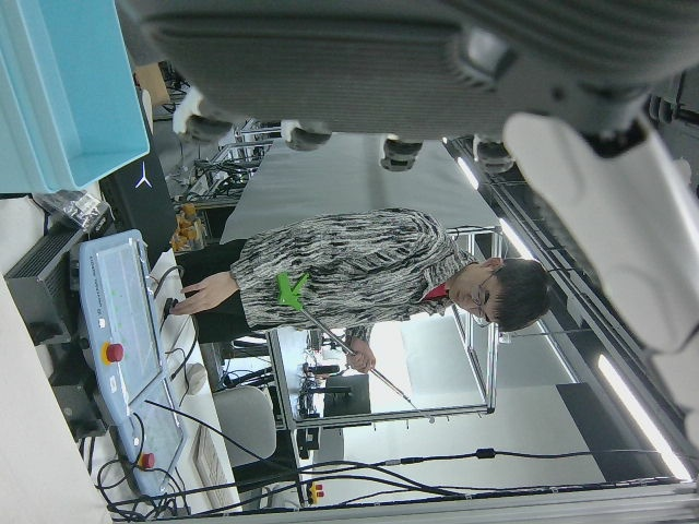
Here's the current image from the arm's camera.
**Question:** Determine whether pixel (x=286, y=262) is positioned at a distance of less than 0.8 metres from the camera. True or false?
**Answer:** false

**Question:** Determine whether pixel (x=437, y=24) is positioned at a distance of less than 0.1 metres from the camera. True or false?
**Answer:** true

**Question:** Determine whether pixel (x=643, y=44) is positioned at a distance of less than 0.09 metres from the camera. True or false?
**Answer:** true

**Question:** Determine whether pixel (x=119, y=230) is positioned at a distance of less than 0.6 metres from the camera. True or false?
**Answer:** false

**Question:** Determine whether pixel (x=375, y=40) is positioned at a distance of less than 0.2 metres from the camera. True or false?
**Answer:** true

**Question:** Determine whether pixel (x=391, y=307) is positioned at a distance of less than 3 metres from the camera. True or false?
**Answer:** true

